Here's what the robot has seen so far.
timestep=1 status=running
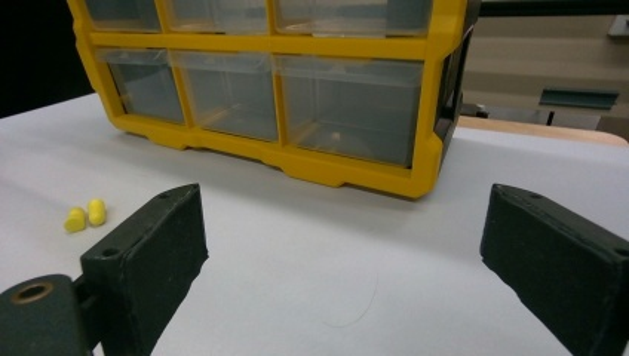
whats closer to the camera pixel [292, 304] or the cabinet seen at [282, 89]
pixel [292, 304]

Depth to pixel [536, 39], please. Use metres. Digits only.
1.176

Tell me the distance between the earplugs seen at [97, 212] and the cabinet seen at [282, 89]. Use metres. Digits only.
0.172

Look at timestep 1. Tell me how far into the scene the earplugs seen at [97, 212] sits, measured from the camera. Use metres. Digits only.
0.244

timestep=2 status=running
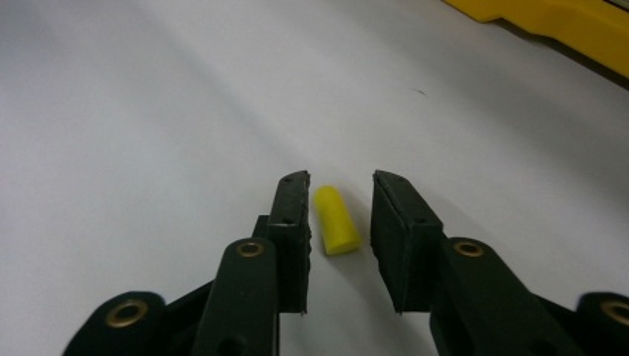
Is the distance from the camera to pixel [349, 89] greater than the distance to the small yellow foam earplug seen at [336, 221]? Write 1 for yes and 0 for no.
1

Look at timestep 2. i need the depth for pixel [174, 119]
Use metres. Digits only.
0.141

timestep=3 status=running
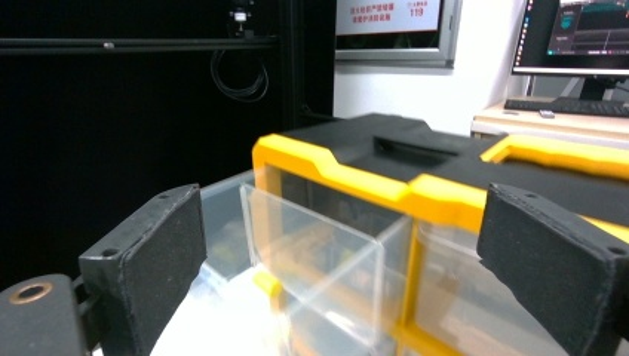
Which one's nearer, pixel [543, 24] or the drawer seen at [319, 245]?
drawer seen at [319, 245]

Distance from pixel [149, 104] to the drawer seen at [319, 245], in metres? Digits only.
1.187

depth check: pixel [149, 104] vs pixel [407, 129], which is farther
pixel [149, 104]

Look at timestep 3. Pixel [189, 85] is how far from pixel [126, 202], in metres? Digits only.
0.515

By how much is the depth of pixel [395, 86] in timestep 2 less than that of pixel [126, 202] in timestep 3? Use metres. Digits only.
1.101

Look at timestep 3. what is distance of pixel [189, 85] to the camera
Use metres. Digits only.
1.233

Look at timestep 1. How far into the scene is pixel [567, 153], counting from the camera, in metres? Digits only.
0.303

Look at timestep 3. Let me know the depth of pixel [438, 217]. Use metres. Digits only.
0.154

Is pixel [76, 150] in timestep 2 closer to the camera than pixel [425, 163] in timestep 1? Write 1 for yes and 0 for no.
1

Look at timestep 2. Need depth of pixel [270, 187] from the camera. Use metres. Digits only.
0.124

